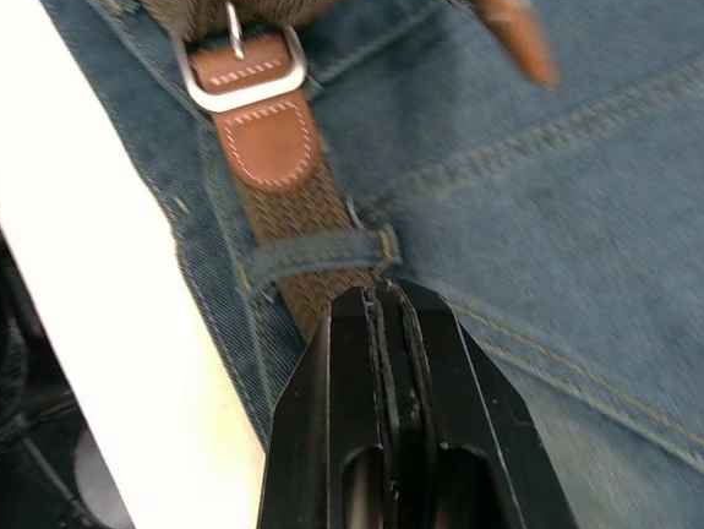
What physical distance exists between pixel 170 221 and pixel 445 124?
10.1cm

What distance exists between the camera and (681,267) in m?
0.16

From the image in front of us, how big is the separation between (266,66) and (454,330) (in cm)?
12.0

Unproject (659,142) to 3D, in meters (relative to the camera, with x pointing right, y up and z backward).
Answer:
(0.105, 0.042, -0.161)

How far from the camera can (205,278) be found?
0.501 feet

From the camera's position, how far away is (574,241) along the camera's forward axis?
0.16 metres

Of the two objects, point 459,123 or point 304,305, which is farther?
point 459,123

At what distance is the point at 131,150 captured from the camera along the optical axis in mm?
165

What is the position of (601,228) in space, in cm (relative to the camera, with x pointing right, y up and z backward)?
(8.5, 1.2, -16.2)

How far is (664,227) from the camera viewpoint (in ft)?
0.52

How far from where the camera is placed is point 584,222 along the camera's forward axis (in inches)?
6.40

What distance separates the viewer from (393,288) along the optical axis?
0.283ft

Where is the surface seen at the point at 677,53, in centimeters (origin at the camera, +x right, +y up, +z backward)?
(11.3, 7.3, -16.3)

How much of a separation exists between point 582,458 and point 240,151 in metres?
0.15

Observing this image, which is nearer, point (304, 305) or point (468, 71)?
point (304, 305)

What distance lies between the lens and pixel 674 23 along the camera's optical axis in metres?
0.16

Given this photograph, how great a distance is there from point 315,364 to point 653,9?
7.10 inches

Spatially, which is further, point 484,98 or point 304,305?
point 484,98

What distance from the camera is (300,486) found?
0.05m

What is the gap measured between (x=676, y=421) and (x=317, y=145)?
0.14 m

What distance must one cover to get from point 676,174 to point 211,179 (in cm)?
15.6
